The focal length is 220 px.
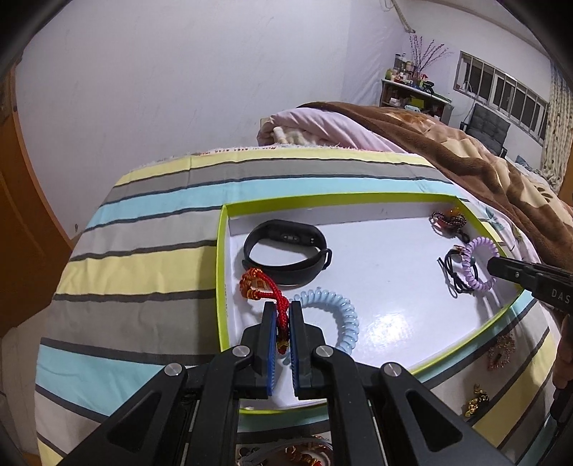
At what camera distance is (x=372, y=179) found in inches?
11.09

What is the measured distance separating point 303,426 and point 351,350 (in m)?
0.056

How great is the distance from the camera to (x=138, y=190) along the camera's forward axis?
0.818 feet

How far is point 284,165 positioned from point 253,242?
0.160m

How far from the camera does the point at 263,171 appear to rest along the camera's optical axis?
0.275 metres

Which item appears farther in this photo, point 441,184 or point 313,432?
point 441,184

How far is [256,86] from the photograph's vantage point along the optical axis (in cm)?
101.7

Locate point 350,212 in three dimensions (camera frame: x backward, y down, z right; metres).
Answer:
(-0.203, -0.036, 0.063)

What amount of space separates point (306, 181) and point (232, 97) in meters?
1.093

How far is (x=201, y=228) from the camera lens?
0.201 metres

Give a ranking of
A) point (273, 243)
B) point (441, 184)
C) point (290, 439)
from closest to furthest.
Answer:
point (290, 439) < point (273, 243) < point (441, 184)

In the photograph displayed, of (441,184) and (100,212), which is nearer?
(100,212)

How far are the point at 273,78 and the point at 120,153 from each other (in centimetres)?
96.7

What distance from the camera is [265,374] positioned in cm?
7.1

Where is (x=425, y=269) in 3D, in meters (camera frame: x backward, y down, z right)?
(-0.173, 0.018, 0.130)

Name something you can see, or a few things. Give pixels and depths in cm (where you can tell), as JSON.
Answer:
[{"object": "smooth striped cotton cloth", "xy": [143, 258], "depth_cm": 17.2}, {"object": "glossy white tray floor", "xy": [387, 286], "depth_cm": 16.0}, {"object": "matt rubbery black band", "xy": [287, 254]}, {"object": "braided red cord", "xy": [269, 290]}, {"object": "shiny plastic blue coil", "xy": [333, 312], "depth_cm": 14.2}]

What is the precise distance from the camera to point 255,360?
3.02 inches

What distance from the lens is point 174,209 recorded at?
22.0 centimetres
